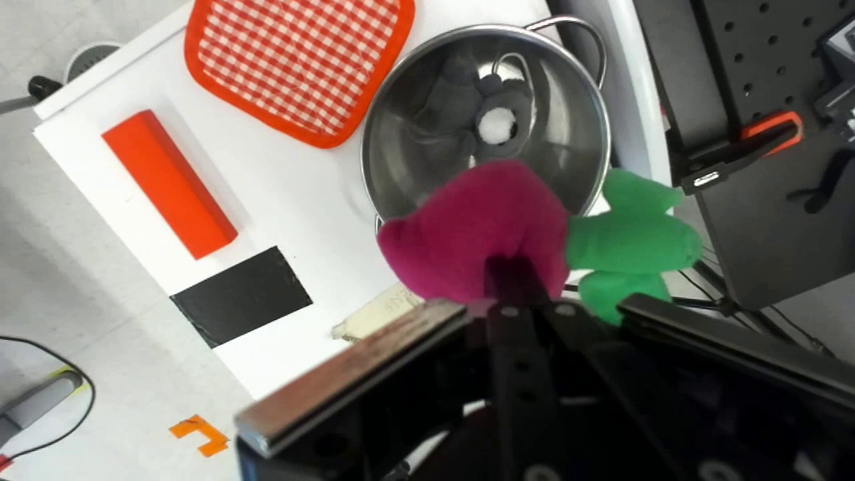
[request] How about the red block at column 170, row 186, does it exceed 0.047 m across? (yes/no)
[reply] no
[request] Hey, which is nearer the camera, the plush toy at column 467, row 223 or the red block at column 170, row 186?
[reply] plush toy
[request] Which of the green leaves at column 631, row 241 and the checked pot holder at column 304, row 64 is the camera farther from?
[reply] checked pot holder
